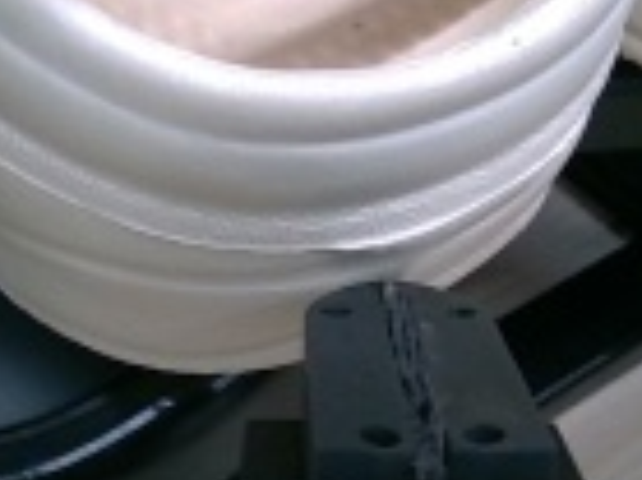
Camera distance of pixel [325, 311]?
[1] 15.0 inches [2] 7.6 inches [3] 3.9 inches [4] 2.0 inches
3
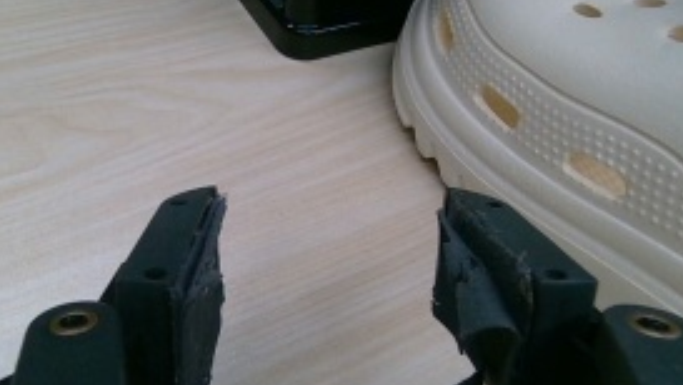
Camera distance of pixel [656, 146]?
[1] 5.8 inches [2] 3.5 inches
1
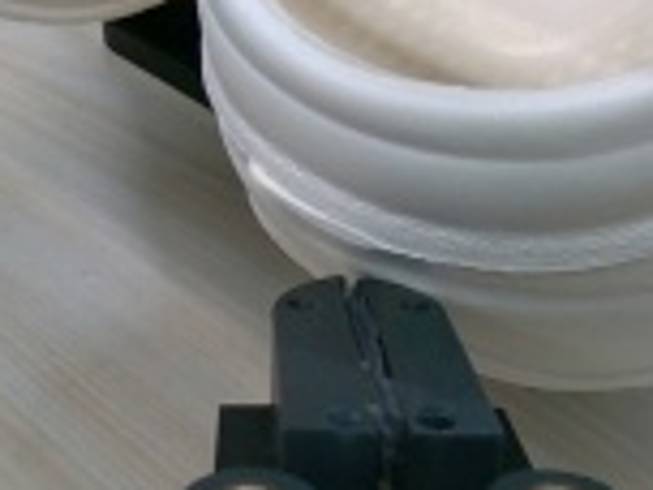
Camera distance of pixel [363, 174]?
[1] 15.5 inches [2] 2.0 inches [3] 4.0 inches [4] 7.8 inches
3
